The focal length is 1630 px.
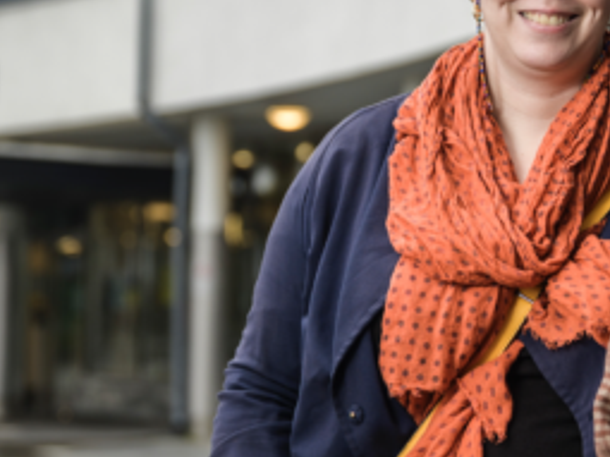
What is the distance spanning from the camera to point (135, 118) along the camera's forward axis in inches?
757

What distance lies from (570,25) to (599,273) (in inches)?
15.1

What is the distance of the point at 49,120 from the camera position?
66.1 feet

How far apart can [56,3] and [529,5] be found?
18.3m

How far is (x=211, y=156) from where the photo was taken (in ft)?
61.8

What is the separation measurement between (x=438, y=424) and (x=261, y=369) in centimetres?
34

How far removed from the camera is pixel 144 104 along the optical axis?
1862 centimetres

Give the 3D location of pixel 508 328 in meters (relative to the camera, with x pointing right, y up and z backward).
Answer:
(0.29, -0.14, -2.29)

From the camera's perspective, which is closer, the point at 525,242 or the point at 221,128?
the point at 525,242

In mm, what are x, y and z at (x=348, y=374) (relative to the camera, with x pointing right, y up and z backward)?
(63, -213, -2388)

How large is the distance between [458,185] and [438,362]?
294 millimetres

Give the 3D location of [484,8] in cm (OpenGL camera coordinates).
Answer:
(27, 33, -243)

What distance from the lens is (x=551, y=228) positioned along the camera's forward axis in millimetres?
2289

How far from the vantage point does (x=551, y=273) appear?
89.5 inches

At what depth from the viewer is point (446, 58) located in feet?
8.58

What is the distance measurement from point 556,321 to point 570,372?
7 centimetres

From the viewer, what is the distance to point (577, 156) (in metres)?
2.32

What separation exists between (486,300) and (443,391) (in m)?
0.15

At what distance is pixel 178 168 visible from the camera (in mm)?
20186

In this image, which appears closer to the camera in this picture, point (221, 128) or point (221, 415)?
point (221, 415)
